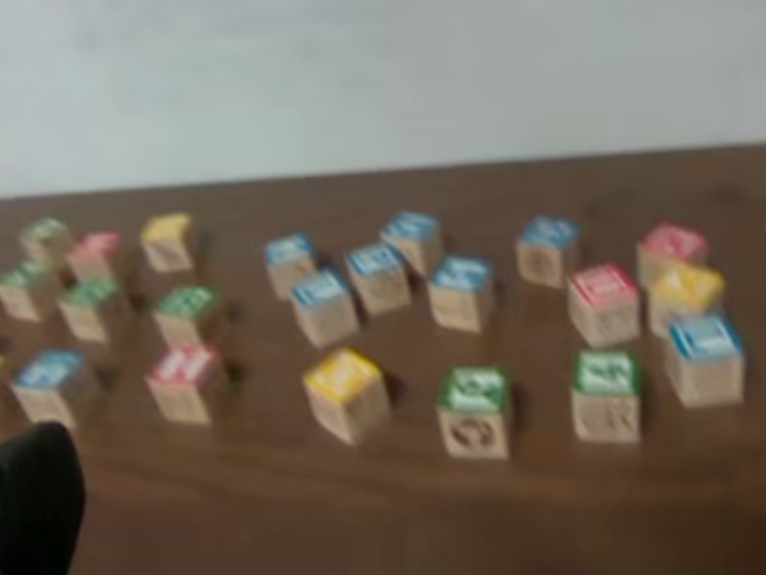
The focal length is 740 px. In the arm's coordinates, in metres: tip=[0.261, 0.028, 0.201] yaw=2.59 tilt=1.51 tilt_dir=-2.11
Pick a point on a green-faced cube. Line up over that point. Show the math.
Green-faced cube: pixel (603, 378)
Where the gripper would land: below the picture
Error right in the picture: about 0.046 m
Error up in the picture: about 0.209 m
Picture right, in the arm's axes = (cos(yaw), sin(yaw)) = (cos(2.59), sin(2.59)) = (-0.852, 0.524)
Picture up, in the arm's axes = (-sin(yaw), cos(yaw)) = (-0.524, -0.852)
Move = error right * picture right + error up * picture up = 0.046 * (-0.852, 0.524) + 0.209 * (-0.524, -0.852) = (-0.149, -0.154) m
Goal = tip + move = (0.261, 0.028) + (-0.149, -0.154) = (0.112, -0.126) m
Length of the move = sqrt((-0.149)^2 + (-0.154)^2) = 0.214 m
Already lined up (within 0.02 m)? 0.214 >= 0.02, so no
